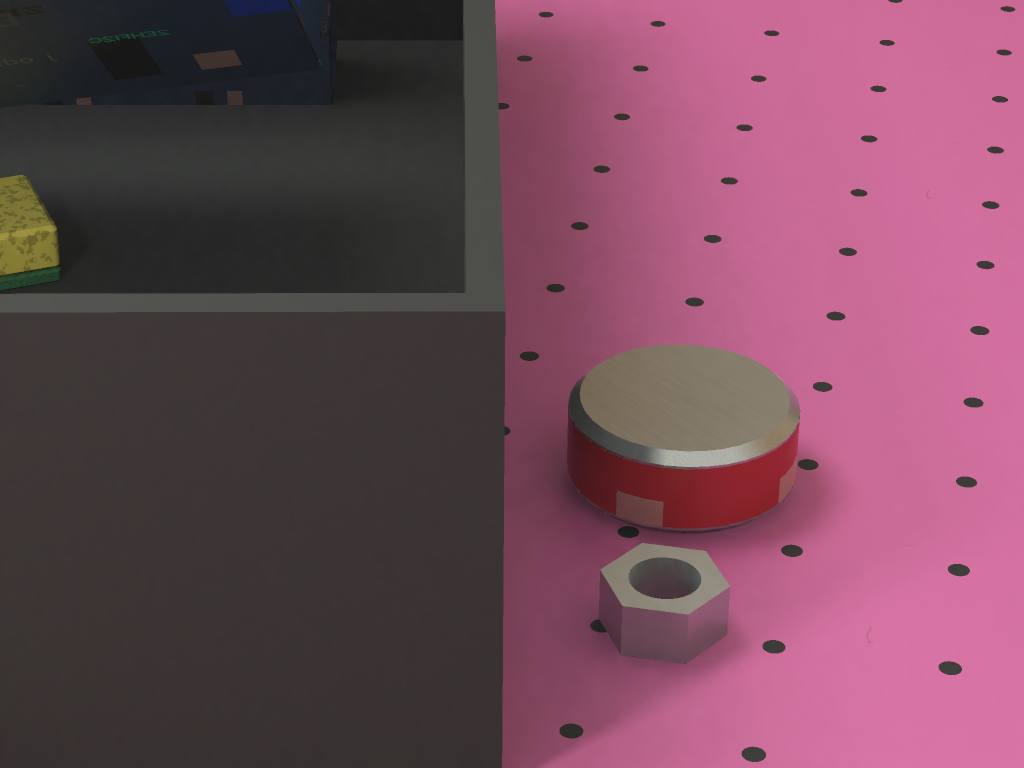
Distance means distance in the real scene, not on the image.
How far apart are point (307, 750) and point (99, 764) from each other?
0.212ft

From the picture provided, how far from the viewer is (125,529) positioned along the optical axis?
764mm

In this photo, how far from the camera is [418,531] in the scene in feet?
2.51

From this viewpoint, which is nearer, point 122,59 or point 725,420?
point 725,420

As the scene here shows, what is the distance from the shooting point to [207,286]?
1.09 m

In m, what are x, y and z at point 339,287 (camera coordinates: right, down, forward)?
(-0.072, -0.040, 1.092)

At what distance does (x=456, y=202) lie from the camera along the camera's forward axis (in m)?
1.16

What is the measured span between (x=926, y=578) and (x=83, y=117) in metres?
0.51

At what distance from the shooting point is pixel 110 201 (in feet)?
3.81

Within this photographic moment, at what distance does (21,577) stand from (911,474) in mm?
359

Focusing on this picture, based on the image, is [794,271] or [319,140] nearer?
[794,271]

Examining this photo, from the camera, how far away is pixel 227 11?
101.3 centimetres

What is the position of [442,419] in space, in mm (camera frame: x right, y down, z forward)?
(-20, 10, 746)

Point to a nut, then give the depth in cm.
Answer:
(663, 603), 86.6 cm

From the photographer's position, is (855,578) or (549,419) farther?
(549,419)

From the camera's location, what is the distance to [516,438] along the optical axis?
995 mm

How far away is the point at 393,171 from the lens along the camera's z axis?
118.9 cm

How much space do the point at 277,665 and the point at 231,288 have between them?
0.33 metres
